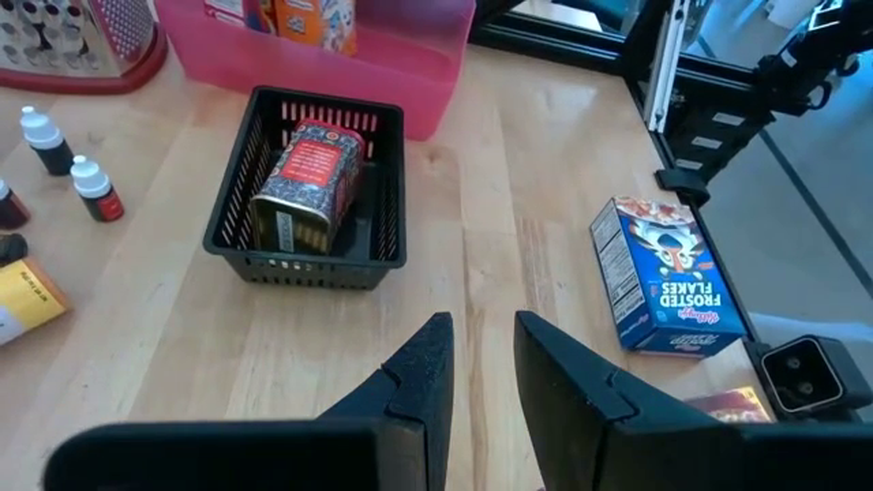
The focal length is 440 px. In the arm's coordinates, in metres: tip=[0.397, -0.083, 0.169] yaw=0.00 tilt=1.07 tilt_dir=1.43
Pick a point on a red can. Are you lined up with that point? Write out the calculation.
Red can: at (310, 179)
Spot straight below the gripper: (383, 486)
Error right in the image ≈ -0.067 m
Error up in the image ≈ 0.146 m
Image right, in the arm's axes = (cos(yaw), sin(yaw)) = (cos(0.00), sin(0.00)) = (1.000, 0.000)
Image up, in the arm's axes = (-sin(yaw), cos(yaw)) = (0.000, 1.000)
Move = error right × image right + error up × image up = -0.067 × (1.000, 0.000) + 0.146 × (0.000, 1.000) = (-0.067, 0.146) m
New position = tip + move = (0.397, -0.083) + (-0.067, 0.146) = (0.330, 0.063) m
Length of the move = √((-0.067)² + 0.146²) = 0.161 m
Lined up (within 0.02 m)? 0.161 ≥ 0.02, so no
